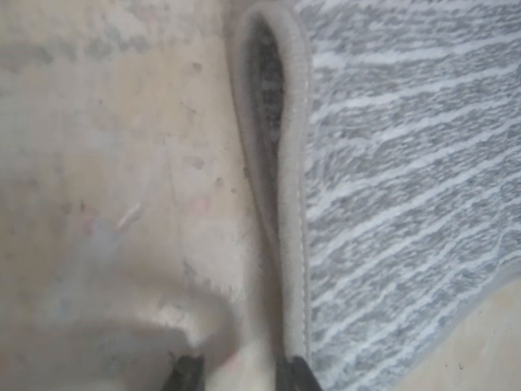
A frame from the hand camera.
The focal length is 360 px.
The gripper's remaining advance to be level with the cloth located at [482, 156] is 69 millimeters.
Horizontally, the cloth located at [482, 156] is offset from the gripper to the right.
The gripper's vertical error to the cloth located at [482, 156], expressed in its own frame, is 20 millimeters up.
